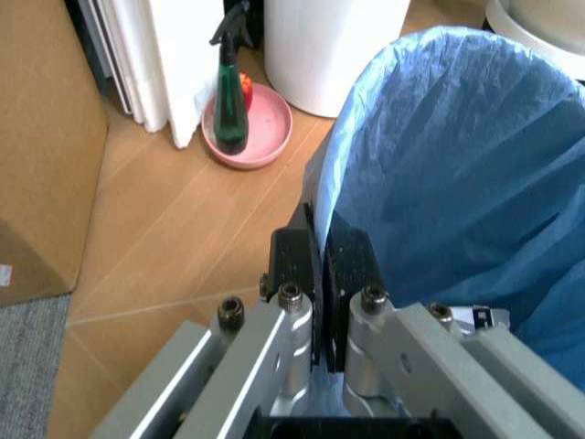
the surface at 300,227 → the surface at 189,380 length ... 6.6 cm
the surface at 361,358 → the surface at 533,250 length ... 19.6 cm
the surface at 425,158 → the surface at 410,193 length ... 2.6 cm
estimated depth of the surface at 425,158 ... 20.7 cm
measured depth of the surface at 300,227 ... 12.6 cm
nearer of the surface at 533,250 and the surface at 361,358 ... The surface at 361,358
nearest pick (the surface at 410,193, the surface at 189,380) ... The surface at 189,380
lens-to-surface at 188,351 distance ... 7.5 cm
